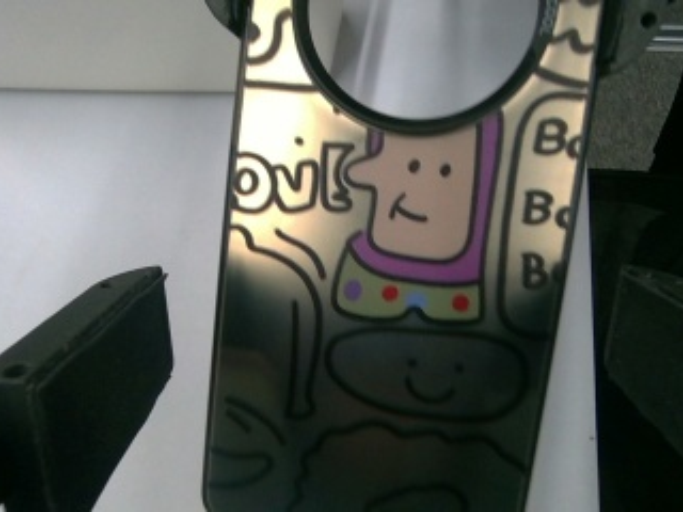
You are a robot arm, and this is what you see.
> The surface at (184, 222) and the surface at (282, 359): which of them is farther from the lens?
I'd go with the surface at (184, 222).
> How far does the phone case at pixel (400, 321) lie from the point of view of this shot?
About 4.2 inches from the camera.
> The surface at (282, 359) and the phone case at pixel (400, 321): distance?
1.2 inches
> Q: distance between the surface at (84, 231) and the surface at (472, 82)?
Straight line: 9.2 inches.
